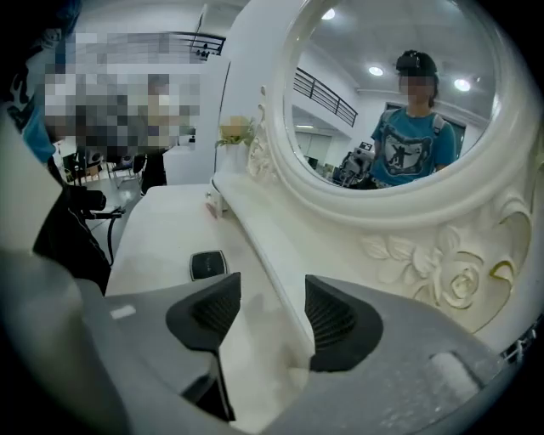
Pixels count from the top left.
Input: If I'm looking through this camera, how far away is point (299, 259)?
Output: 183 millimetres
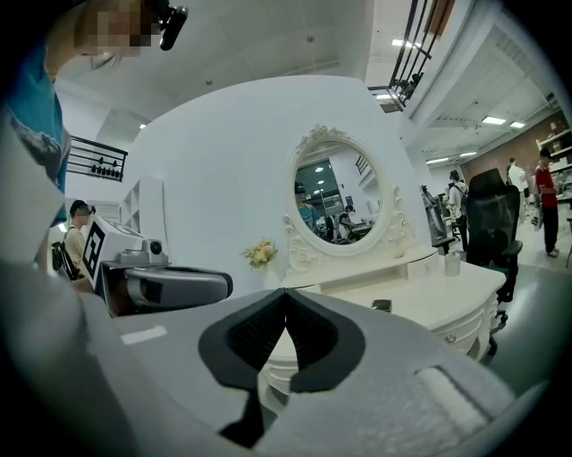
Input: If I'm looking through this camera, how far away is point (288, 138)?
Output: 720 millimetres
